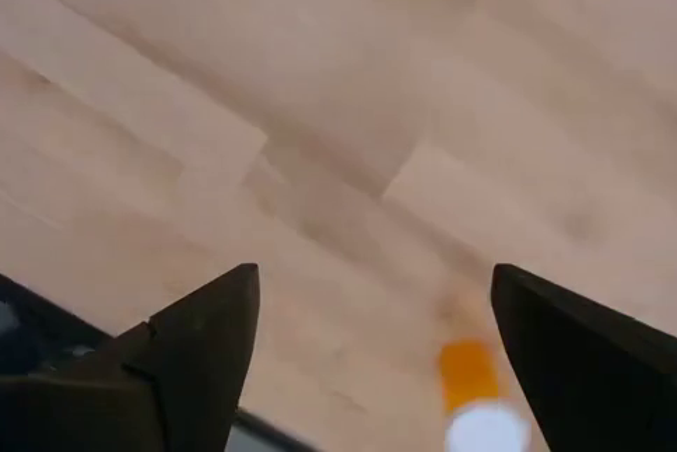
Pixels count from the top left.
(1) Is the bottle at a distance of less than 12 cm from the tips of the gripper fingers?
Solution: no
